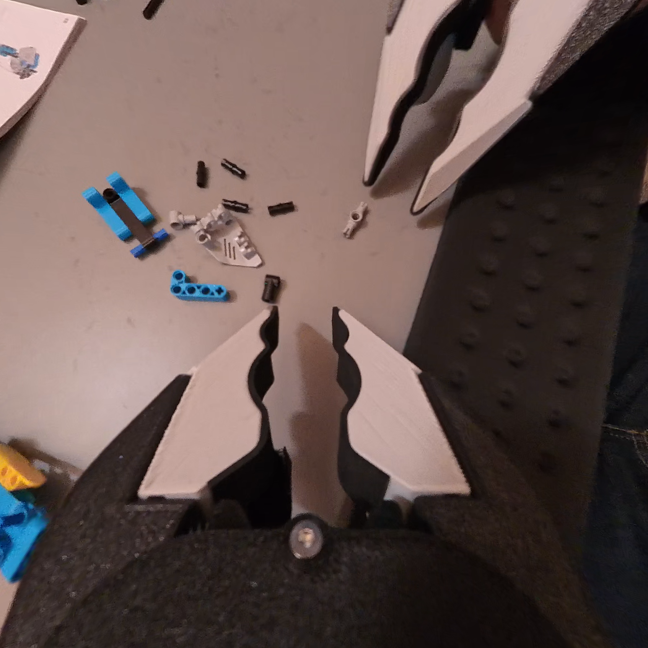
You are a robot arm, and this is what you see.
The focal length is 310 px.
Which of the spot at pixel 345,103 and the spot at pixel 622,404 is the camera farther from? the spot at pixel 345,103
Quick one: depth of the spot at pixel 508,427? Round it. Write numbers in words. fifteen centimetres
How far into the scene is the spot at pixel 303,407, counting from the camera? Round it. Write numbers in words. sixteen centimetres
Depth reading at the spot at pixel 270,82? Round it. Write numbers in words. twenty-two centimetres
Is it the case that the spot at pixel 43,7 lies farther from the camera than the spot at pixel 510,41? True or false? true
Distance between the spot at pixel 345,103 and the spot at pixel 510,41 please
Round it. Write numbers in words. eleven centimetres
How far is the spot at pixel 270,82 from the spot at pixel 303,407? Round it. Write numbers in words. twenty-two centimetres
